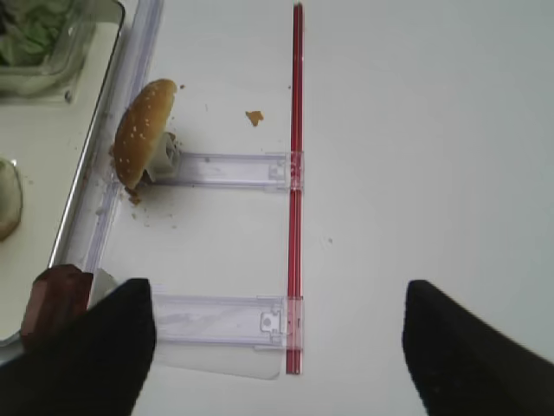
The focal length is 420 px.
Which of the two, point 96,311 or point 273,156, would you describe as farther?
point 273,156

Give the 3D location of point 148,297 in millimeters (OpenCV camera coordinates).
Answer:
(-36, 28, 115)

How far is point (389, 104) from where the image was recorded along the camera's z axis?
42.7cm

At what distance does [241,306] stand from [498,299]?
0.656 ft

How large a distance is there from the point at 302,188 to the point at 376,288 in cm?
10.7

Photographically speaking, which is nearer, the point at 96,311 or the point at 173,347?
the point at 96,311

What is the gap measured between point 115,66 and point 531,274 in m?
0.430

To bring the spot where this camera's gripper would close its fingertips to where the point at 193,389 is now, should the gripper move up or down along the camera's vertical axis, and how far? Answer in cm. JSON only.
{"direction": "down", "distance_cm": 10.4}

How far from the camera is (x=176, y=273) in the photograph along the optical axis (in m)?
0.341

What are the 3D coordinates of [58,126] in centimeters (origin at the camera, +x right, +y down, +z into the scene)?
(-21.2, -6.6, 41.0)

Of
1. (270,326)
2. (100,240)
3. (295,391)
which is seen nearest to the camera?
(295,391)

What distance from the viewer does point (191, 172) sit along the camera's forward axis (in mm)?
387

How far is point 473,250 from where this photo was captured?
1.154ft

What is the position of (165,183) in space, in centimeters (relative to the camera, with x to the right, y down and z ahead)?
(-10.2, -1.1, 38.1)

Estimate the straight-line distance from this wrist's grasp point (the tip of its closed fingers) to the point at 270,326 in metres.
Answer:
0.212

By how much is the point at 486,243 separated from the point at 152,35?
0.398 meters

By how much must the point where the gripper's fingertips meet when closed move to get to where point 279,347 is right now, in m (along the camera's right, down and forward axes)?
(0.000, 0.079, 0.194)

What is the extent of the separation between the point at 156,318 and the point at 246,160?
0.157 m

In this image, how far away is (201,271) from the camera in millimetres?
342

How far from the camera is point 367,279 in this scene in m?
0.339

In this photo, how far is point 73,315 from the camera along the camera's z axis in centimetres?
27.1

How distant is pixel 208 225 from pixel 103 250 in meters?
0.087

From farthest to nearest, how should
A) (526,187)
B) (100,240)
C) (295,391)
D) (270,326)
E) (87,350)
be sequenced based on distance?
(526,187) > (100,240) > (270,326) > (295,391) > (87,350)

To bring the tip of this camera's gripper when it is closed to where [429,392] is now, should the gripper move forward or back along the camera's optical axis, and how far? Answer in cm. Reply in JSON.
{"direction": "back", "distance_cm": 1.7}

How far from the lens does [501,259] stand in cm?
34.8

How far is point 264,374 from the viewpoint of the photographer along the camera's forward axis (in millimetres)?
304
